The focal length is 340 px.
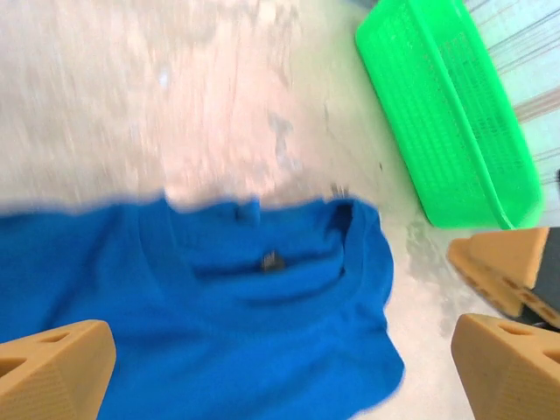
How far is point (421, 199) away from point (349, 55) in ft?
0.71

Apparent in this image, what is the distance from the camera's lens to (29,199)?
0.573 ft

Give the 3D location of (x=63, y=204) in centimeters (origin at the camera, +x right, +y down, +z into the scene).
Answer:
(-11.6, -0.2, 18.4)

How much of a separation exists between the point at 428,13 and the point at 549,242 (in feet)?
1.66

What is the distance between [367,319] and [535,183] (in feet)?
1.48

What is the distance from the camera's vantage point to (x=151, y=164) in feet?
0.74

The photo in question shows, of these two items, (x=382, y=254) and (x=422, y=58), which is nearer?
(x=382, y=254)

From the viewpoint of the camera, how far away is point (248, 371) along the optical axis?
0.19 meters

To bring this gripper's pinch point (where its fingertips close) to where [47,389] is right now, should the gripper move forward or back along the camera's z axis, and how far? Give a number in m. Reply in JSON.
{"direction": "back", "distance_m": 0.024}

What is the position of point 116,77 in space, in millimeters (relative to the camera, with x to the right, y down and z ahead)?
(-107, -87, 227)

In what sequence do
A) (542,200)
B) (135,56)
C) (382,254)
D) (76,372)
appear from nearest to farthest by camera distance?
1. (76,372)
2. (135,56)
3. (382,254)
4. (542,200)

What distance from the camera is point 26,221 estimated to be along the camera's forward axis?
0.15 meters

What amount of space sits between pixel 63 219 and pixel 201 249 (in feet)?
0.24

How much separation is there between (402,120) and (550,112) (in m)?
0.28

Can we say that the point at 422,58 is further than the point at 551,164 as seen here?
No

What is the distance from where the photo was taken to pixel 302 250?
24.1 cm

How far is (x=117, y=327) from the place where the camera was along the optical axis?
0.531ft

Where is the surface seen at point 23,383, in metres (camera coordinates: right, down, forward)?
(-0.048, 0.033, 0.064)

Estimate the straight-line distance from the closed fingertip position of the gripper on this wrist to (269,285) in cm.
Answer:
11.8

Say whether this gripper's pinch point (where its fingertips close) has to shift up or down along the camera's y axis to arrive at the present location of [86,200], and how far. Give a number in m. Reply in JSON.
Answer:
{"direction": "up", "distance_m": 0.038}

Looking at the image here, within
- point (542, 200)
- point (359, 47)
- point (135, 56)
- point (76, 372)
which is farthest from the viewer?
point (542, 200)

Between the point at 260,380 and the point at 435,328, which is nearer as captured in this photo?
the point at 260,380

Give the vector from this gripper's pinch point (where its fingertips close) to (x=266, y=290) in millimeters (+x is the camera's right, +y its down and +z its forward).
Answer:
(-7, 17, 116)

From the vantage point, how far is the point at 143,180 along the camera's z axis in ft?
0.72

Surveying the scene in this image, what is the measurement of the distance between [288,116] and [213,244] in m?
0.17

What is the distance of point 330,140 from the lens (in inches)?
14.47

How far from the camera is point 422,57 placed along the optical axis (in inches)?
15.41
